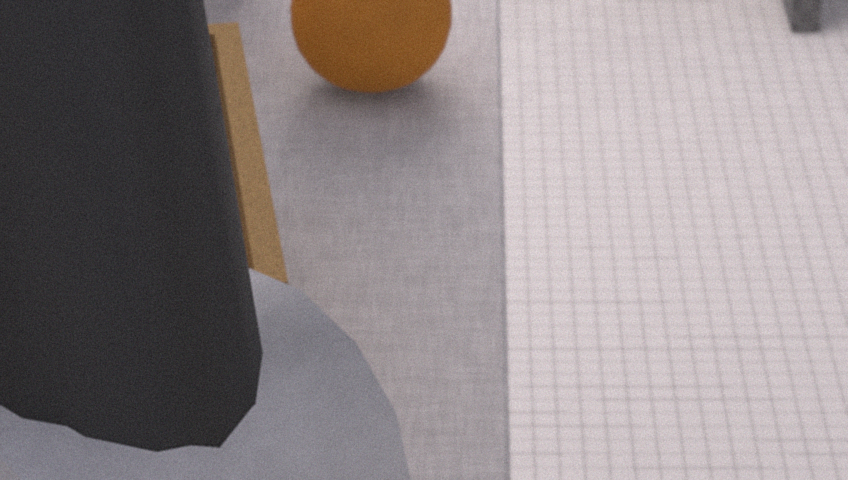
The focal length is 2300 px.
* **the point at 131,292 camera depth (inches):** 18.0
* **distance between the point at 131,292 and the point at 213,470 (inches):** 1.8
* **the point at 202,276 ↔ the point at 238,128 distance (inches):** 13.1
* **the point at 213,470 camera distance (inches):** 18.8
